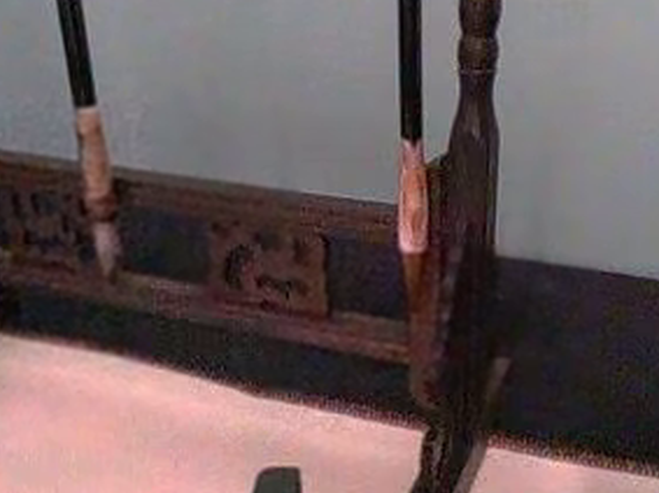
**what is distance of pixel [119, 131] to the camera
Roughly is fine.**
58 centimetres

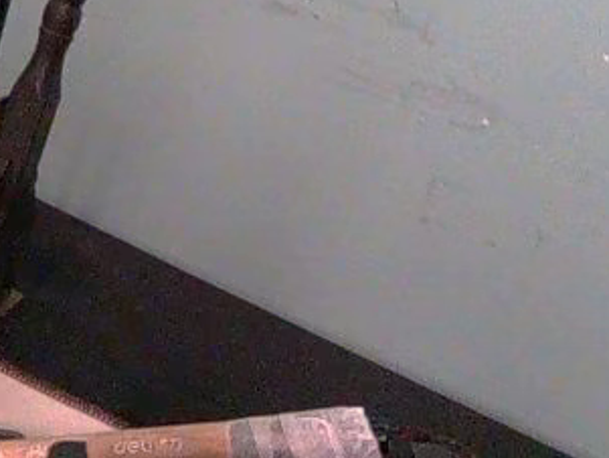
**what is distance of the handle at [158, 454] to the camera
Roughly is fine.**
18 centimetres

